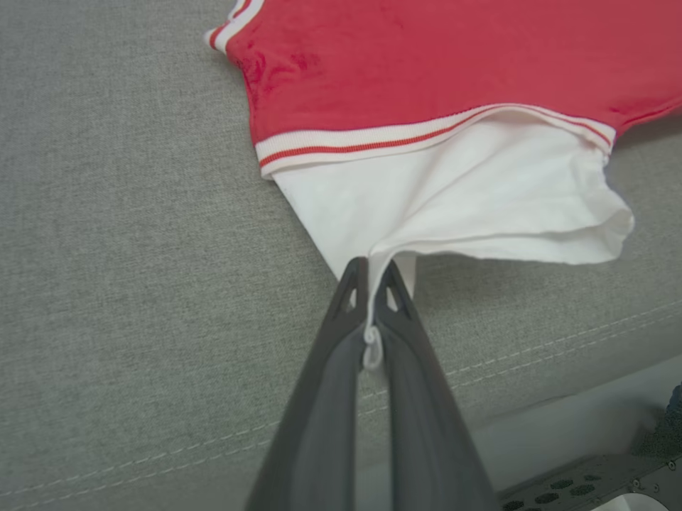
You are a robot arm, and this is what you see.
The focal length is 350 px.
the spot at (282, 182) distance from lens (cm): 15.9
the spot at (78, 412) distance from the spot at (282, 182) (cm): 12.4
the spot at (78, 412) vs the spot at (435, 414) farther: spot at (78, 412)
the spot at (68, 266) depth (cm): 15.0
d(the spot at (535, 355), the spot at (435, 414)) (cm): 12.4
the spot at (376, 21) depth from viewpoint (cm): 19.0
